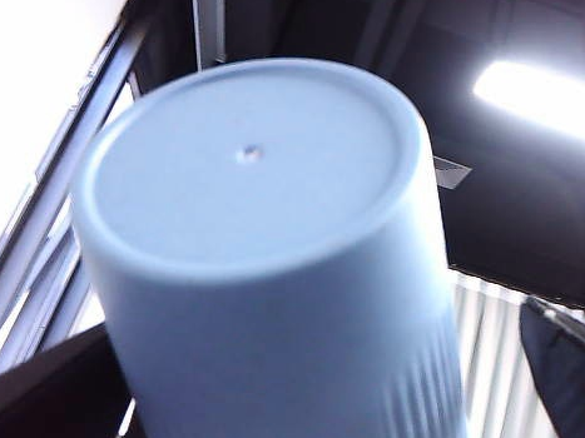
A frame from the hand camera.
From the lens, the pale blue cup seen at <257, 170> is about 9 cm away.
The range from the camera to the spot at <127, 272> is 8 cm.
The depth of the spot at <48, 418> is 9 cm.
From the spot at <201, 130> to the spot at <127, 272> it is 3 cm.
